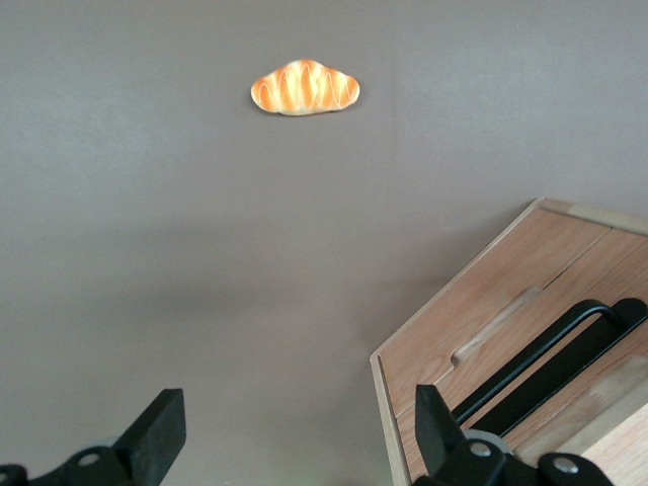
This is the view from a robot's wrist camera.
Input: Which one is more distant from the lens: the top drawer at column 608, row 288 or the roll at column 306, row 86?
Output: the roll
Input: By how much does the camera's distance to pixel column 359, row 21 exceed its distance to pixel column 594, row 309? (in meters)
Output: around 0.189 meters
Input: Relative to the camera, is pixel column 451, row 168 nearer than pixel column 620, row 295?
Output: no
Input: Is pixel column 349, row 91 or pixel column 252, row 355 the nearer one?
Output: pixel column 349, row 91
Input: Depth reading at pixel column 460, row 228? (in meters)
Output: around 0.547 meters
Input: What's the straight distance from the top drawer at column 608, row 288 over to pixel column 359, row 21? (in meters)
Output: around 0.407 meters
